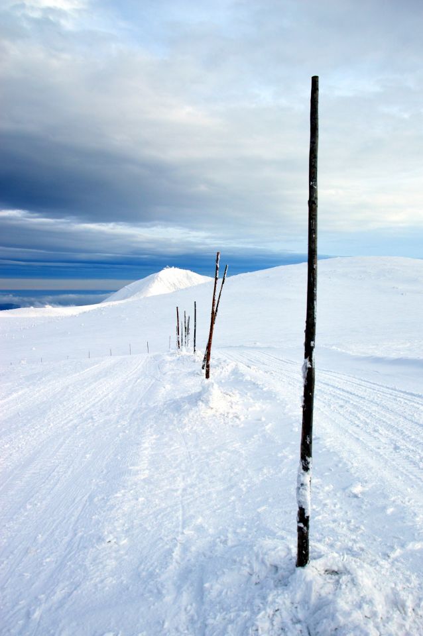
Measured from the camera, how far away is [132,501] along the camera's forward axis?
5094mm

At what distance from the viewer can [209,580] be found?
3.51 m

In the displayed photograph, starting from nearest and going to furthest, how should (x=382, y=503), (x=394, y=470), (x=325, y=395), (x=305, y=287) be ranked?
(x=382, y=503) < (x=394, y=470) < (x=325, y=395) < (x=305, y=287)

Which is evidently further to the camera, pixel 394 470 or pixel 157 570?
pixel 394 470

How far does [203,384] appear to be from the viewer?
946 cm

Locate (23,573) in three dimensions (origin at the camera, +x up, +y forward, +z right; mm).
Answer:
(-2735, 3816, -2011)

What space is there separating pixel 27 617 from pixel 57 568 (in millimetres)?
599

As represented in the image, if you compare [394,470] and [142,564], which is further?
[394,470]

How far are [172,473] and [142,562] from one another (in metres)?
2.04

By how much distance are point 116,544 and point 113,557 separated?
22 centimetres

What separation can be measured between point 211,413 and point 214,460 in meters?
2.38

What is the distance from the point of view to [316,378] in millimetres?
12781

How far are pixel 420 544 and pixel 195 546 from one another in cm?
245

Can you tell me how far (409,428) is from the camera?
745 centimetres

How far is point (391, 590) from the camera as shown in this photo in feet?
10.3

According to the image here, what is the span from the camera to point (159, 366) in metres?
17.2

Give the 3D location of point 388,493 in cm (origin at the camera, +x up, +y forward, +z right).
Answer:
(-243, 494, 246)

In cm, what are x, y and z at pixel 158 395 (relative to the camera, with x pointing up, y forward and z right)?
(-243, 1121, -168)

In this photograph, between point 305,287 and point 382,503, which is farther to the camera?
point 305,287

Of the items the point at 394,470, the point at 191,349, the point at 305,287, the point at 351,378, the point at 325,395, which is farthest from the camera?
the point at 305,287

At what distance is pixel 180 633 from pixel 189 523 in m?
1.52

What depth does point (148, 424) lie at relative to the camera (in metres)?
8.37

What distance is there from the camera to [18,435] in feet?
26.6
